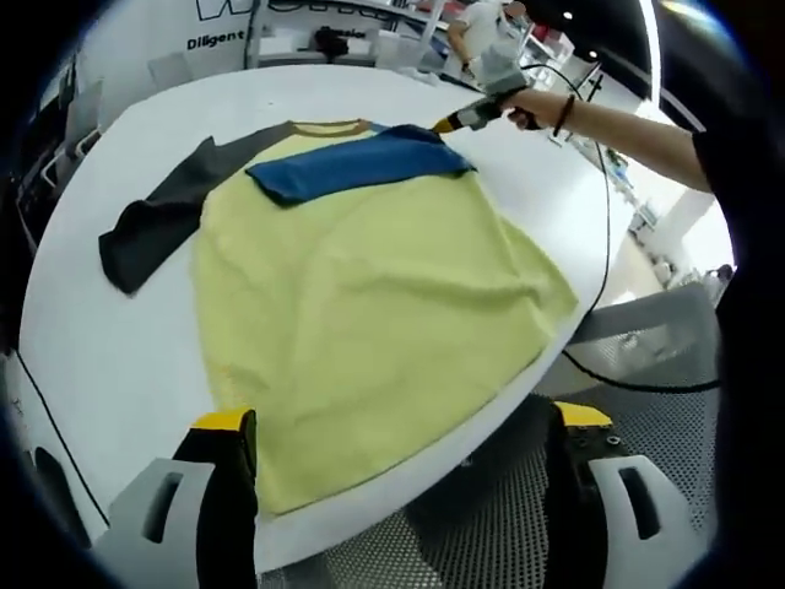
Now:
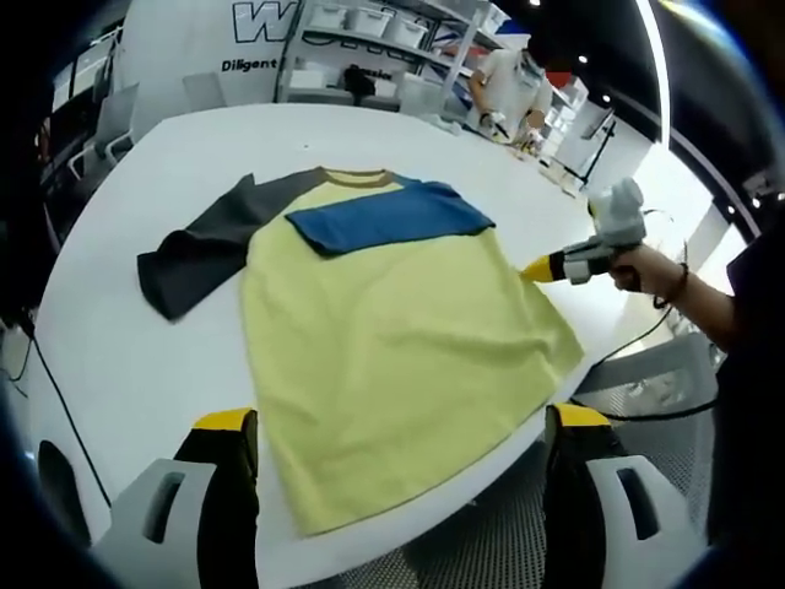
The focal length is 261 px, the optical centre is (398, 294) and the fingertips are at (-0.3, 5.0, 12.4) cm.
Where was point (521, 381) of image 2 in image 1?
[508, 331]
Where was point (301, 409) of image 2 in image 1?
[255, 375]
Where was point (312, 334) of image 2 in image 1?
[267, 289]
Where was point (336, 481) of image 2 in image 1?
[300, 454]
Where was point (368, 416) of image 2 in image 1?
[330, 377]
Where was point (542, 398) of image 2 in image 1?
[533, 352]
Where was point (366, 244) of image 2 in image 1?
[330, 190]
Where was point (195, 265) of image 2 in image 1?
[152, 234]
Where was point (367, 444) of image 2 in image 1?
[331, 410]
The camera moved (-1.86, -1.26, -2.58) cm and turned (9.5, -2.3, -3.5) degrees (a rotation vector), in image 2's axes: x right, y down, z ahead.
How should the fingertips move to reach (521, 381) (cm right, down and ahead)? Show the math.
In image 1: (508, 331)
Lens distortion: too large to triangulate
Estimated depth ≈ 22.6 cm
Right of the camera ≈ 12.1 cm
Down from the camera ≈ 8.5 cm
Offset = (right, down, depth) − fingertips = (12.1, 8.5, 22.6) − (-0.3, 5.0, 12.4) = (12.4, 3.5, 10.2) cm
If I closed now, would that point be between the fingertips? no
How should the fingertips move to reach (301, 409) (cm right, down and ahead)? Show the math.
In image 1: (255, 375)
Lens distortion: too large to triangulate
Estimated depth ≈ 15.7 cm
Right of the camera ≈ -6.7 cm
Down from the camera ≈ 7.8 cm
Offset = (right, down, depth) − fingertips = (-6.7, 7.8, 15.7) − (-0.3, 5.0, 12.4) = (-6.4, 2.8, 3.3) cm
If I closed now, would that point be between the fingertips? no
